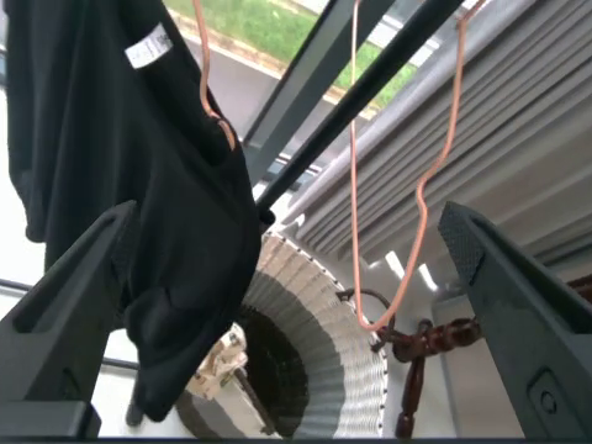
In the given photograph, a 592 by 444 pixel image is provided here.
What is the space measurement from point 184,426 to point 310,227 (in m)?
0.770

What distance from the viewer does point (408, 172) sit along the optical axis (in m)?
1.240

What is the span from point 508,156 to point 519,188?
0.180 m

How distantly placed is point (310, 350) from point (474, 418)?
2.761 ft

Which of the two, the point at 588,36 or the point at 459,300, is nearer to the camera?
the point at 588,36

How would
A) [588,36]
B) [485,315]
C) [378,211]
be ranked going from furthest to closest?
[378,211] → [588,36] → [485,315]

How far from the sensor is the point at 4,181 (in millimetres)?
1024

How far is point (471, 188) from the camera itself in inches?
51.12

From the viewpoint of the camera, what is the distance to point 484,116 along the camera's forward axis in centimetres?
110.9

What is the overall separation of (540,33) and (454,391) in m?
1.275

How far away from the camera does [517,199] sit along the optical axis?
138.3 cm

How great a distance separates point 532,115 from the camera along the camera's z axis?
1101 millimetres

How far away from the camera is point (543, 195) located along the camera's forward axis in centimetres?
135.4

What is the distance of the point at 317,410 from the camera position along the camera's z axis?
41.00 inches

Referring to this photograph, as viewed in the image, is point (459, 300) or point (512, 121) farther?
point (459, 300)

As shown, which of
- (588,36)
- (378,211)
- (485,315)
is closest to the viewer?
(485,315)

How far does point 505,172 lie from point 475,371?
79.0 centimetres

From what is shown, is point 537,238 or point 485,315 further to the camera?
point 537,238

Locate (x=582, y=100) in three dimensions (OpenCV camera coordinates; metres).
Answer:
(0.711, -0.304, 1.066)

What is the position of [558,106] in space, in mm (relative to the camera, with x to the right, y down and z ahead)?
(665, -296, 1087)

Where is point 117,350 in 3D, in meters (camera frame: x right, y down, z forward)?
(-0.478, 0.343, 1.022)

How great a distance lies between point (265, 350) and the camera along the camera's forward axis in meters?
1.169

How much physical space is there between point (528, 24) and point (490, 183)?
18.56 inches
